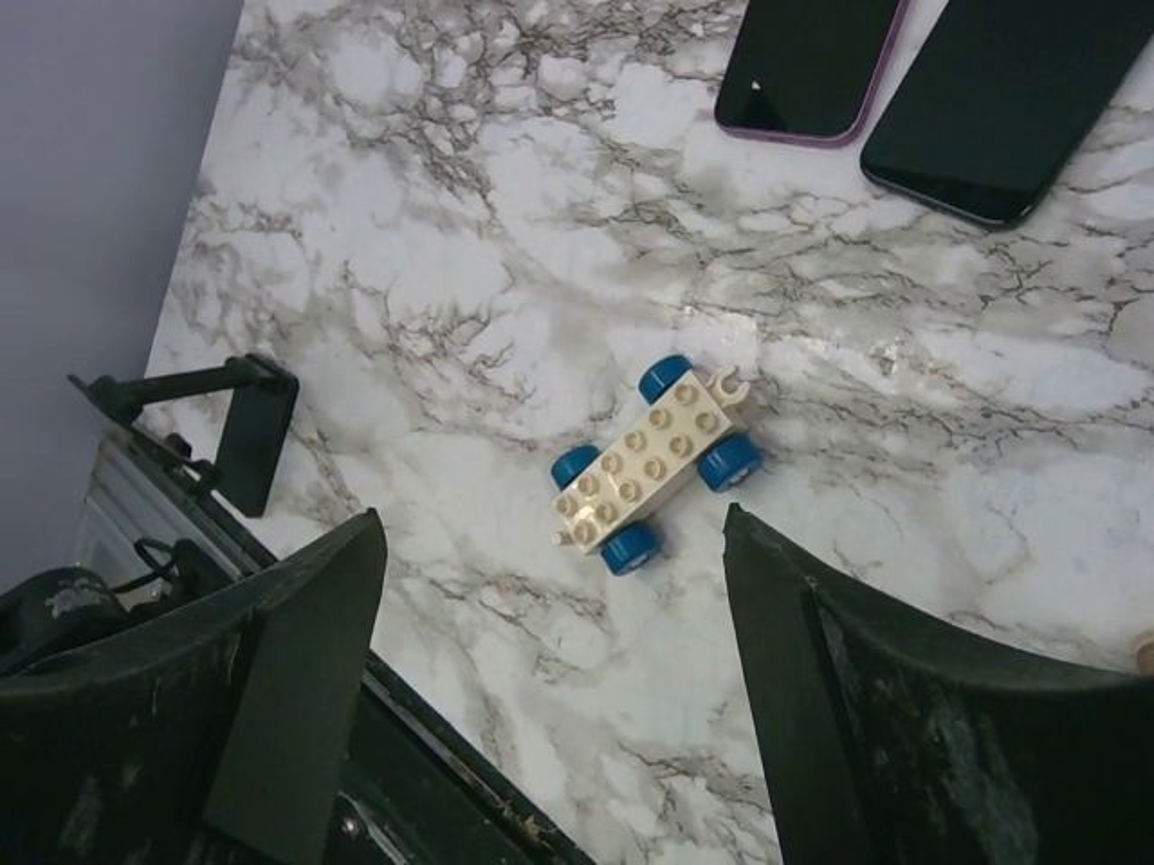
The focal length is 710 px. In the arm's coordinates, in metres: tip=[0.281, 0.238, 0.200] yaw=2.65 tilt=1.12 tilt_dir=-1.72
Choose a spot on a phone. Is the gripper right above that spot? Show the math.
Phone: at (1012, 80)
Going straight down, the gripper lands at: (816, 528)
Offset right in the image ≈ 0.087 m
Offset up in the image ≈ 0.163 m
Image right, in the arm's axes = (cos(yaw), sin(yaw)) = (cos(2.65), sin(2.65)) = (-0.882, 0.472)
Image up, in the arm's axes = (-sin(yaw), cos(yaw)) = (-0.472, -0.882)
Move = offset right × image right + offset up × image up = 0.087 × (-0.882, 0.472) + 0.163 × (-0.472, -0.882) = (-0.154, -0.103) m
Target = tip + move = (0.281, 0.238) + (-0.154, -0.103) = (0.127, 0.135) m
Length of the move = √((-0.154)² + (-0.103)²) = 0.185 m
Lined up (within 0.02 m)? 0.185 ≥ 0.02, so no
